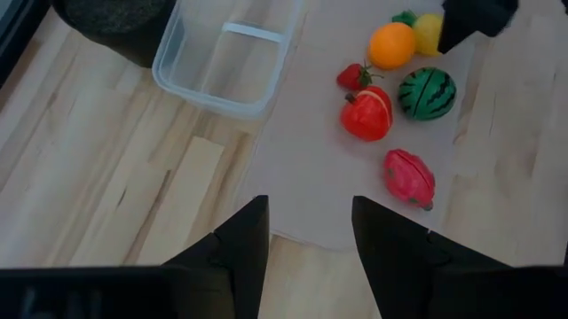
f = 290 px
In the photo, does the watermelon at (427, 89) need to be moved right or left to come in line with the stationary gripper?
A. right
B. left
B
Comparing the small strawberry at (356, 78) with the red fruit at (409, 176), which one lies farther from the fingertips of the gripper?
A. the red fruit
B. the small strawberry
B
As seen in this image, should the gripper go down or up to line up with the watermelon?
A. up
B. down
A
